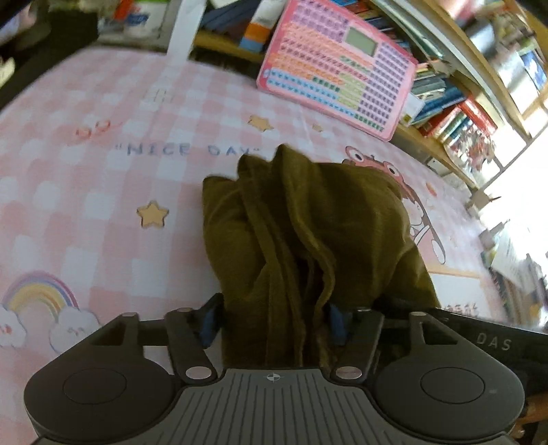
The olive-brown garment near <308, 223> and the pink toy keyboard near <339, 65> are 391mm apart.
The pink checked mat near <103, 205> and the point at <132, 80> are 221mm apart.
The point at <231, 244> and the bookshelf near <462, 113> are 779mm apart.
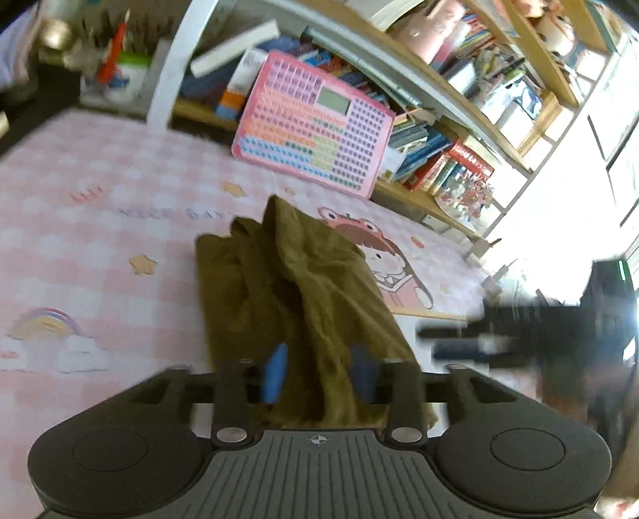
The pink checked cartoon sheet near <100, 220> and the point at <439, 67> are 650mm apart.
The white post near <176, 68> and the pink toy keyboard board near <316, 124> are 279mm apart.
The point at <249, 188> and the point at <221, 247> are 195mm apart.
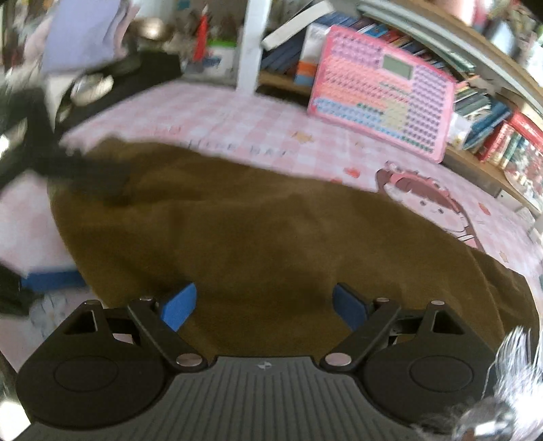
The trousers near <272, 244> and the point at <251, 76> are 454mm apart.
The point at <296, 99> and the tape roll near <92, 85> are 437mm apart.
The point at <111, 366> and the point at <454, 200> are 493mm apart.
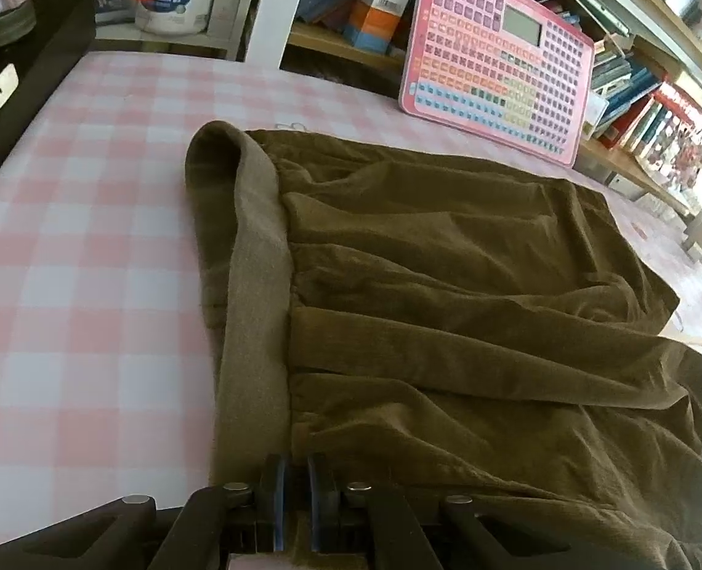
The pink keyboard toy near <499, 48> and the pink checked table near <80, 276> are 531mm apart.
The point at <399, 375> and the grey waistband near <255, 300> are 73mm apart.
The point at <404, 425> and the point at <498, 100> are 482mm apart.
